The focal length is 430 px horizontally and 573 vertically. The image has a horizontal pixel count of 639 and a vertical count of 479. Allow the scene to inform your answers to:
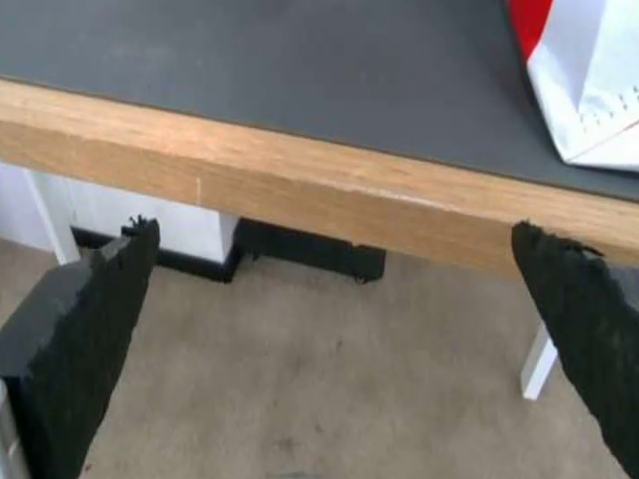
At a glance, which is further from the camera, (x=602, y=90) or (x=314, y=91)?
(x=314, y=91)

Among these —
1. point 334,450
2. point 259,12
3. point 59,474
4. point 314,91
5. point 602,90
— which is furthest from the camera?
point 334,450

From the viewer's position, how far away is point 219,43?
282 millimetres

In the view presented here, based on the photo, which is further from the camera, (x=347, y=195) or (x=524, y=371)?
(x=524, y=371)

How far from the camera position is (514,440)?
3.365 ft

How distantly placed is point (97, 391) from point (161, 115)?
0.157 metres

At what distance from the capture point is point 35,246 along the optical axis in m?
1.324

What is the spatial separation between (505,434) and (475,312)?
283 mm

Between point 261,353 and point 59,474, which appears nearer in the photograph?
point 59,474

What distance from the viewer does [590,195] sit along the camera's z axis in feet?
0.622

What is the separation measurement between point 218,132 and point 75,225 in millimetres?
1303

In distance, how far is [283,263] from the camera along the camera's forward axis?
132.4cm

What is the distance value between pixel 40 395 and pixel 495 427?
1.119m

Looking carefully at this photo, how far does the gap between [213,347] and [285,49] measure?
3.085ft

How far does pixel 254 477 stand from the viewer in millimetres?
935

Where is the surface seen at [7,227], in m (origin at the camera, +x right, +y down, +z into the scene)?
(-0.988, -0.029, 1.336)

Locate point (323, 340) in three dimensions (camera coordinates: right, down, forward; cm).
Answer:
(0.8, 20.4, 116.2)

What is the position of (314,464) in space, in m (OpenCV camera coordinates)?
(-0.013, 0.374, 0.963)

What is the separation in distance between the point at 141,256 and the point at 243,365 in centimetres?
102.8

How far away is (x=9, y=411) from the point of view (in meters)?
0.070

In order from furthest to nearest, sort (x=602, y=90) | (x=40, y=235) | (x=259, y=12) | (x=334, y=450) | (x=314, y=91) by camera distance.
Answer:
(x=40, y=235) > (x=334, y=450) > (x=259, y=12) > (x=314, y=91) > (x=602, y=90)

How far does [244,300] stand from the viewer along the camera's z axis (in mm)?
1233

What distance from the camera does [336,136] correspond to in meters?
0.215
